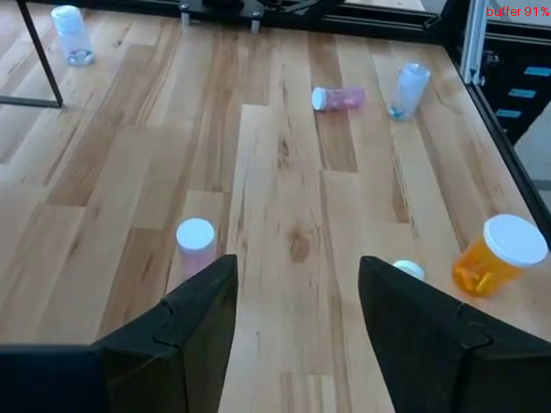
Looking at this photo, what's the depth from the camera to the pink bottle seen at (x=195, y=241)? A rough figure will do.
26cm.
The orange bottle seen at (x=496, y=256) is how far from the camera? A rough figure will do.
28cm.
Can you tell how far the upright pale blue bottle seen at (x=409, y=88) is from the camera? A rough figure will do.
44cm.
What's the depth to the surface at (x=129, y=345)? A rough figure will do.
6cm.
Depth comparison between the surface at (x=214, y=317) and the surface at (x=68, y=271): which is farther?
The surface at (x=68, y=271).
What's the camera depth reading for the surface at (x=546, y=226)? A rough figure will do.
38cm.
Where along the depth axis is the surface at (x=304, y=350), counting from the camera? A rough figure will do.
28cm.
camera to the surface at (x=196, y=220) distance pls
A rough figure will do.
27cm.
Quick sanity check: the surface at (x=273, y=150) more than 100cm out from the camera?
No.
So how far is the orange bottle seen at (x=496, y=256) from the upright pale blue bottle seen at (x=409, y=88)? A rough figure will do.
24cm.
